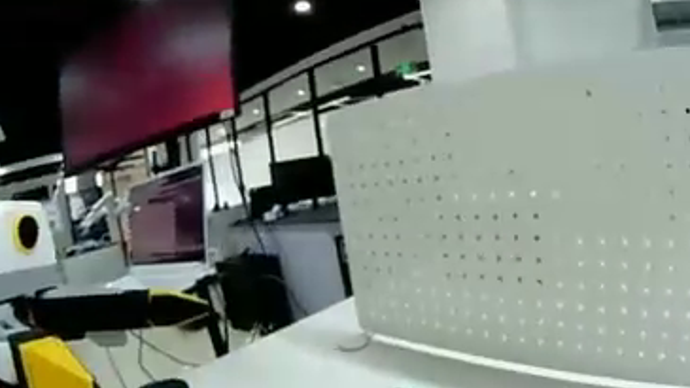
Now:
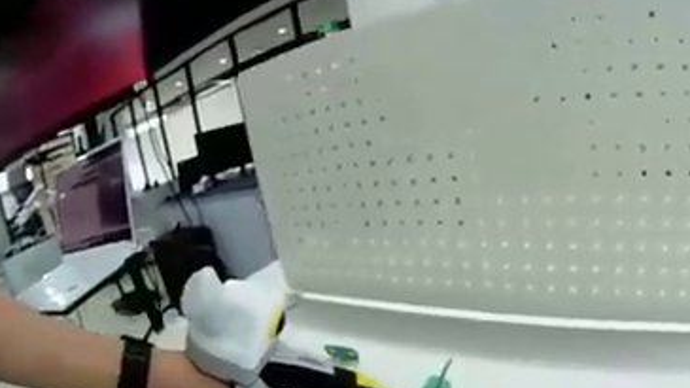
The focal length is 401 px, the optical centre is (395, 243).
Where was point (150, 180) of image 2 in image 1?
[220, 201]
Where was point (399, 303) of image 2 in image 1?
[470, 354]
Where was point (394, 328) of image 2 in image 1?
[463, 378]
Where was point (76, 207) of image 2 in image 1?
[151, 221]
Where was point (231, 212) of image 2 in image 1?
[302, 245]
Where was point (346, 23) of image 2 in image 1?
[426, 65]
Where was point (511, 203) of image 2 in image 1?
[590, 266]
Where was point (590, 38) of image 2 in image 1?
[674, 107]
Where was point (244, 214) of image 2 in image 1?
[315, 249]
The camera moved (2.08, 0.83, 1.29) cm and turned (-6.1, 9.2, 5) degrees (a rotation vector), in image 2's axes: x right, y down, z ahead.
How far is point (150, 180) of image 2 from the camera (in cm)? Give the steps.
Same point in image 1: (220, 201)
Lens distortion: too large to triangulate
Depth: about 549.9 cm
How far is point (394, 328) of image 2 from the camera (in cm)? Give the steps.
Same point in image 1: (463, 378)
Lens distortion: too large to triangulate
Depth: about 50.9 cm
